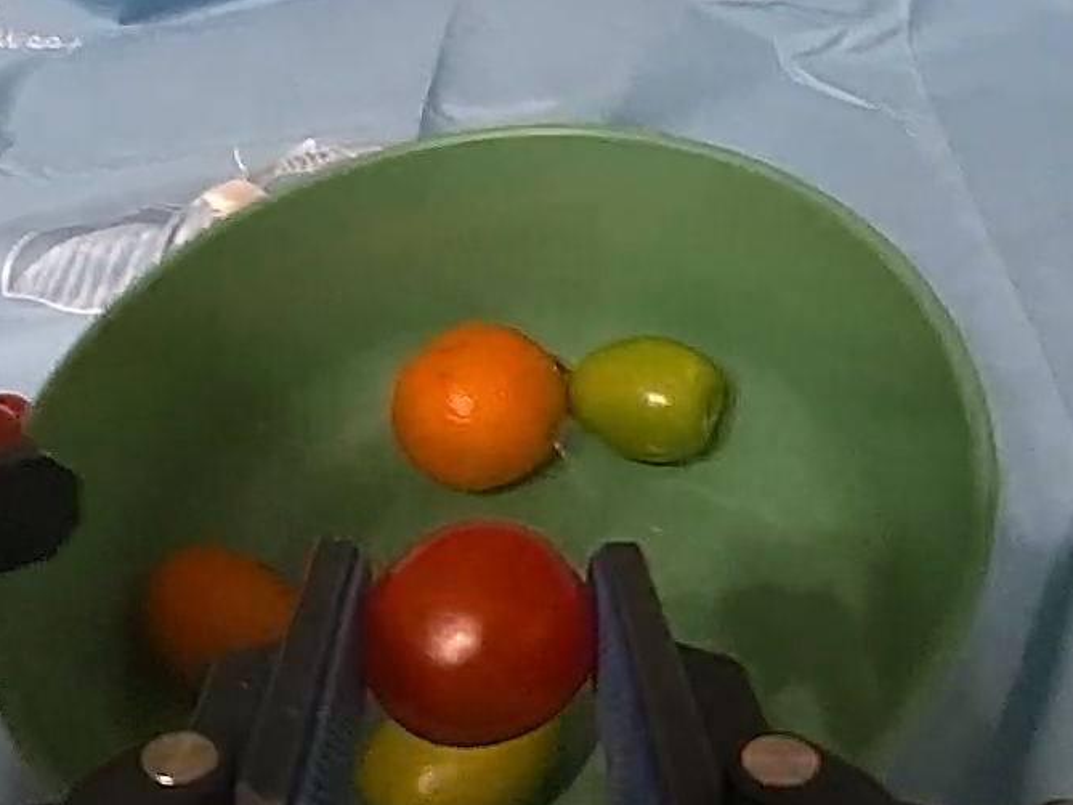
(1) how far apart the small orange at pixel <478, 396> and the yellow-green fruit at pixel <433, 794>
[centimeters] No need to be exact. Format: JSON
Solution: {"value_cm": 10}
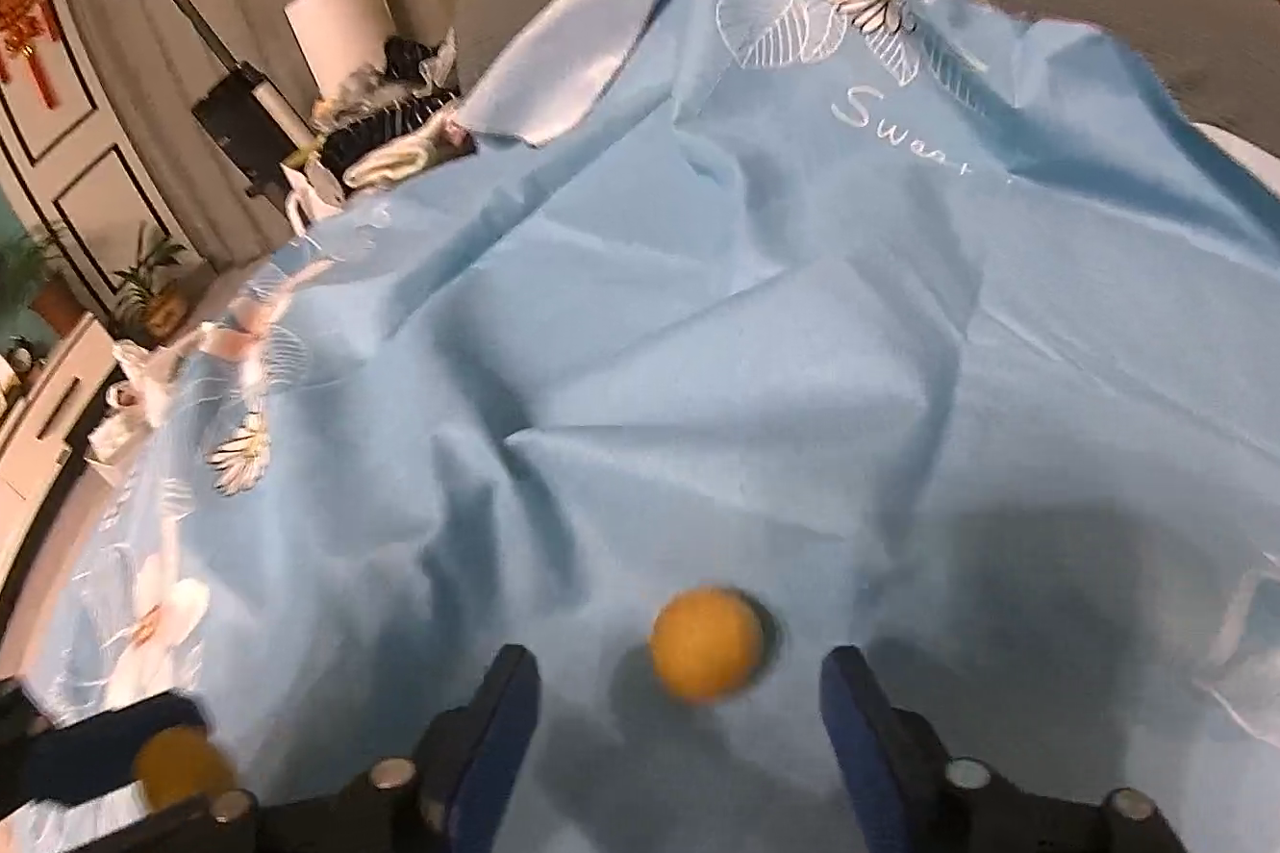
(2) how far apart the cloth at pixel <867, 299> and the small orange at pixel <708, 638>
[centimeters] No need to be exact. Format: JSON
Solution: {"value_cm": 11}
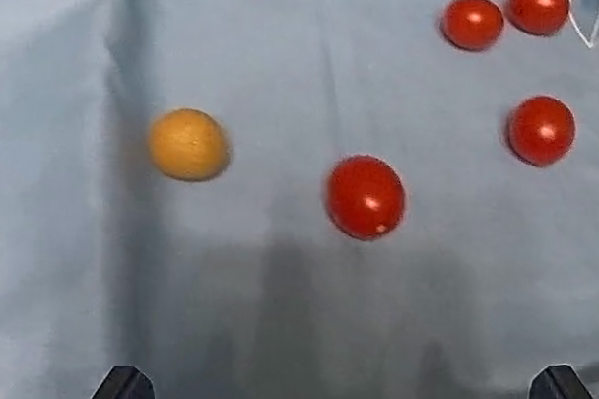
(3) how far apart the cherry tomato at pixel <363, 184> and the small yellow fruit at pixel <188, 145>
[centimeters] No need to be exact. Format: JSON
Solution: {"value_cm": 6}
